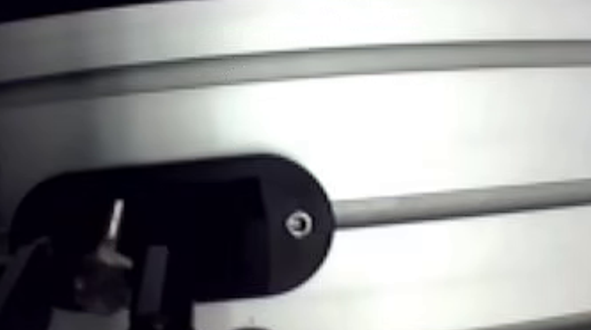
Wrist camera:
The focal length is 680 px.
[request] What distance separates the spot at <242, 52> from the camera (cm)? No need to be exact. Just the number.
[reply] 22
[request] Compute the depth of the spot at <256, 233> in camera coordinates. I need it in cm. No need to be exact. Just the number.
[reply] 19
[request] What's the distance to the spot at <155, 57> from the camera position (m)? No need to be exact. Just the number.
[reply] 0.21
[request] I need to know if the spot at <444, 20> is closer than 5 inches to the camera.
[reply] No
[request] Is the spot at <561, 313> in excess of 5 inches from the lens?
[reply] Yes
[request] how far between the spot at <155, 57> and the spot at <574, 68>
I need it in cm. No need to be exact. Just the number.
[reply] 15
